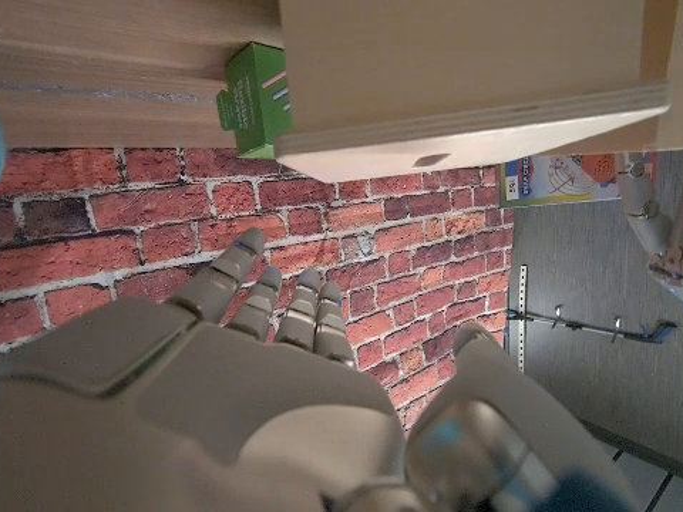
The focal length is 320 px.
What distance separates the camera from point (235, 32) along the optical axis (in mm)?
246

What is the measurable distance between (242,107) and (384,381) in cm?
78.4

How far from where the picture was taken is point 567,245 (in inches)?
81.12

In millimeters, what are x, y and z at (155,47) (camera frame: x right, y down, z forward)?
(-147, -152, 253)

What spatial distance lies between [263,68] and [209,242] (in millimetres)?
439

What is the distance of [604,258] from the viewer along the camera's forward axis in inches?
74.84

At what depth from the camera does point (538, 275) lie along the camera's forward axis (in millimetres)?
2235

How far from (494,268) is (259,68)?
112.9cm

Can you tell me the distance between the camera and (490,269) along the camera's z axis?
3.834 feet

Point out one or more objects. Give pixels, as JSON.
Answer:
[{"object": "box", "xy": [474, 71]}]

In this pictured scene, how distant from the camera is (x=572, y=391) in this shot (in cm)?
216.6

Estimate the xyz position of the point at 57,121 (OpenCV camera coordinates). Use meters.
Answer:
(-0.346, -0.151, 0.384)

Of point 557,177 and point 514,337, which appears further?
point 514,337

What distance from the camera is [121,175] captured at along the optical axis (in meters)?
0.547

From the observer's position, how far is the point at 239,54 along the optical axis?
0.275 meters

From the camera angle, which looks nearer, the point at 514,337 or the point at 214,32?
the point at 214,32

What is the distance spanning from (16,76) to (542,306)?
264.6 cm

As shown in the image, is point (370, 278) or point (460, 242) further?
point (460, 242)
